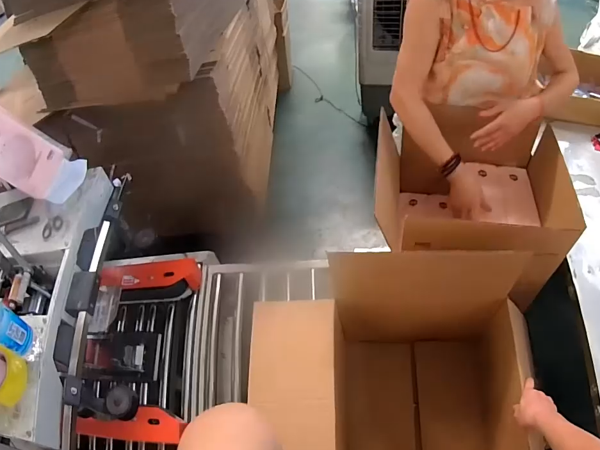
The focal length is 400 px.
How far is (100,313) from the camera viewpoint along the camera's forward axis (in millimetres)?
843

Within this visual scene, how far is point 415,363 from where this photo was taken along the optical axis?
91.3 centimetres

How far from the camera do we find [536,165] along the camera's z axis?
2.912ft

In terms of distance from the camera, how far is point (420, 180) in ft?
3.46

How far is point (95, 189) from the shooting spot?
92.9 centimetres

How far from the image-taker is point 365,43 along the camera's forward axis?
1789 millimetres

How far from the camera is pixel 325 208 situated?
1904 mm

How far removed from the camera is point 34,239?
87.1cm

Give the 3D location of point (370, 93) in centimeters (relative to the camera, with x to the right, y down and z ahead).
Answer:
(37.6, -75.6, 215.9)

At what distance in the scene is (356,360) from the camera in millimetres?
966
